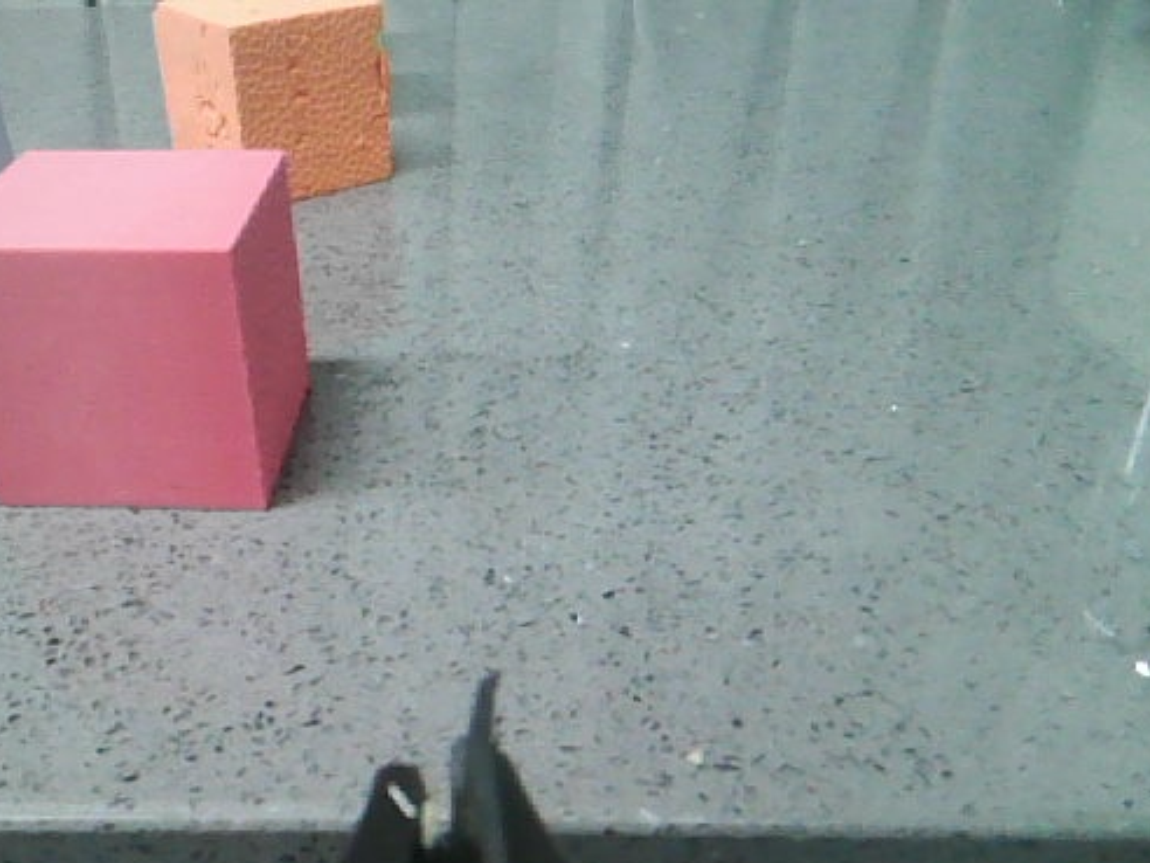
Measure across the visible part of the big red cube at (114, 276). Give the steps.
Real size ≈ 8.1 cm
Opposite edges: (114, 153), (114, 504)
Size in the image = 504 − 153 = 351 px
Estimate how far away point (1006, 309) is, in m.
0.32
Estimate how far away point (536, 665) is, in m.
0.21
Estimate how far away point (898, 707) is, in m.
0.20
